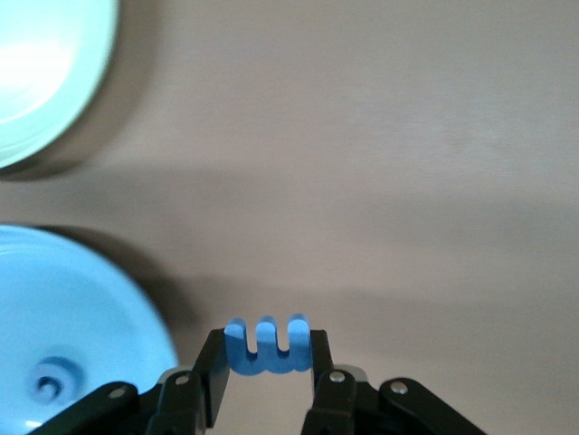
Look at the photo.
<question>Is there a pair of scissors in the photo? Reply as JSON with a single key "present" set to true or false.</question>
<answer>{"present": false}</answer>
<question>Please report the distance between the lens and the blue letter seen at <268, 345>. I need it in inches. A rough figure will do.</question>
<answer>In camera coordinates, the blue letter seen at <268, 345> has a depth of 6 in.</answer>
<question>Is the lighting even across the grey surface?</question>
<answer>No, there are soft shadows on it, with darker ones beside the round objects on the left.</answer>
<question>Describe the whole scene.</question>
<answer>A black gripper reaches in from the bottom, with a small blue three-pronged piece between its fingers. Two round objects, one pale teal and one blue with a small raised knob, are partly visible along the left side. The rest of the view is a plain grey surface with soft shadows.</answer>
